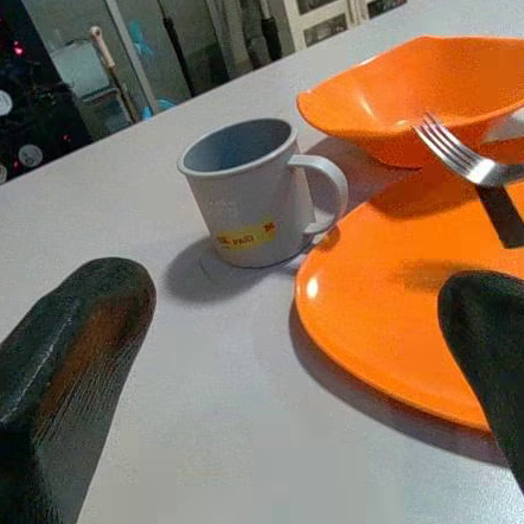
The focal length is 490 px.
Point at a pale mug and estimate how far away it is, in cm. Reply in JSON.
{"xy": [243, 171], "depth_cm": 27.8}
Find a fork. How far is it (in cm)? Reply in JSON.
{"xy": [483, 171], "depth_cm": 24.3}
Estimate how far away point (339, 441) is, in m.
0.20
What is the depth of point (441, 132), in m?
0.26
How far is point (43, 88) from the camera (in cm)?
98.6
